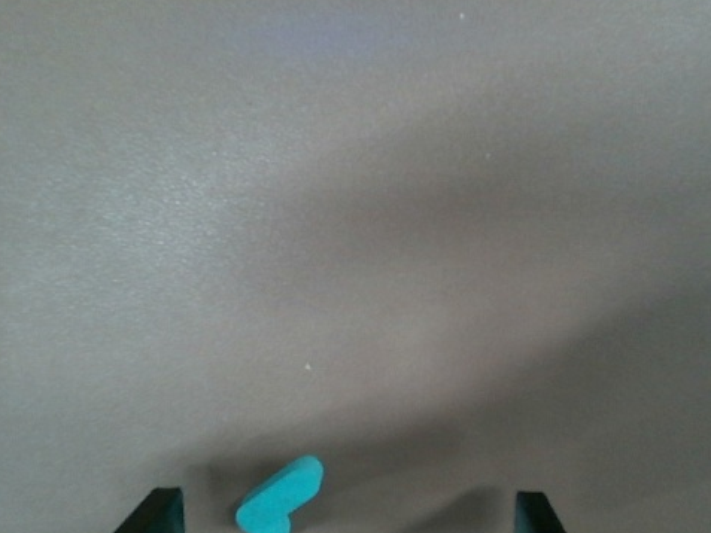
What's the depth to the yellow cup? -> Not visible
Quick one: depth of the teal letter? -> About 14.9 centimeters
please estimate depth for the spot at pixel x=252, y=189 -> About 15.0 centimeters
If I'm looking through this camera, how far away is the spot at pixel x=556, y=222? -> About 14.5 centimeters
